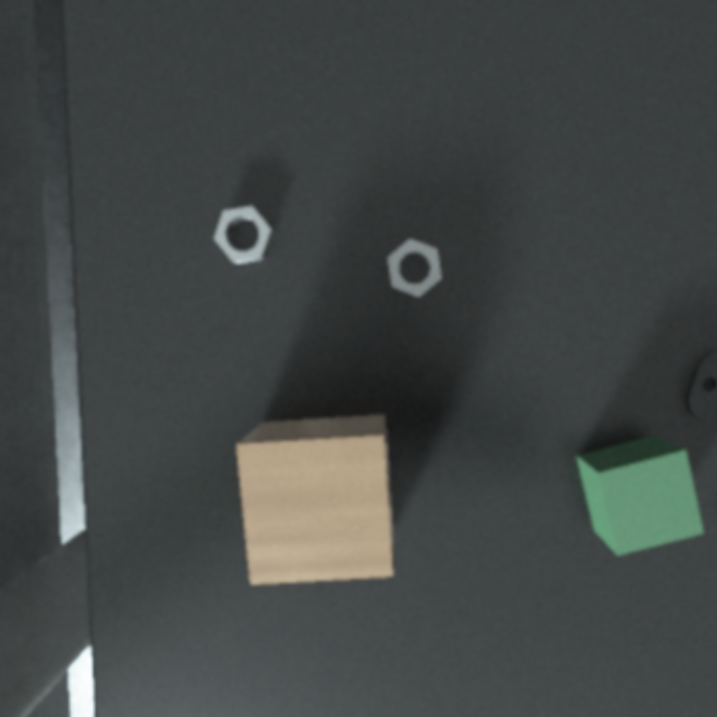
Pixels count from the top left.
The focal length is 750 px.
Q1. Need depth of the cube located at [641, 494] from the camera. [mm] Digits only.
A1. 181

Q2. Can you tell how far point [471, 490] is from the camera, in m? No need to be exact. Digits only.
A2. 0.21

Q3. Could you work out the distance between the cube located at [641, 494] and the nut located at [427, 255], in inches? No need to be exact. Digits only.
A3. 3

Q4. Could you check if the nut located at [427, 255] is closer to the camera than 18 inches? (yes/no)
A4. Yes

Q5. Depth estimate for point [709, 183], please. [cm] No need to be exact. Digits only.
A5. 20

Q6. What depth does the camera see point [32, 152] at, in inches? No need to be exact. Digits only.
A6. 32

